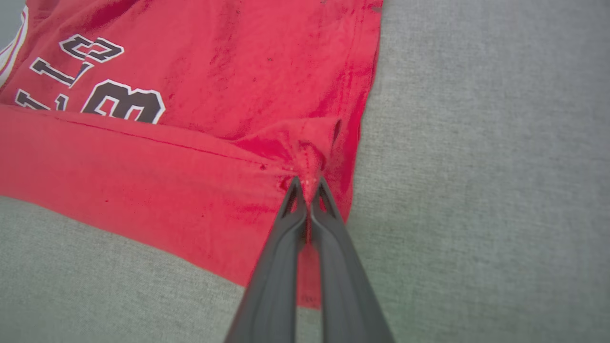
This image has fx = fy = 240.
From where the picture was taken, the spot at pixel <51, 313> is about 5.8 in away.
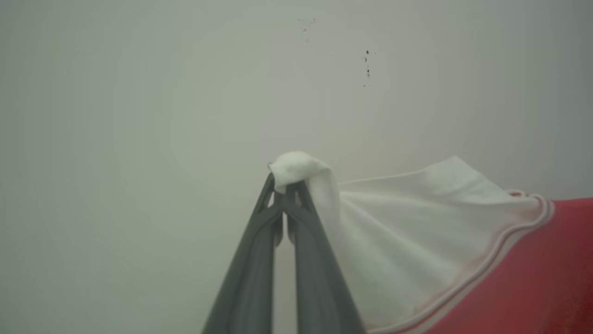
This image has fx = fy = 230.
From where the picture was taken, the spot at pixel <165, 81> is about 14.2 in away.
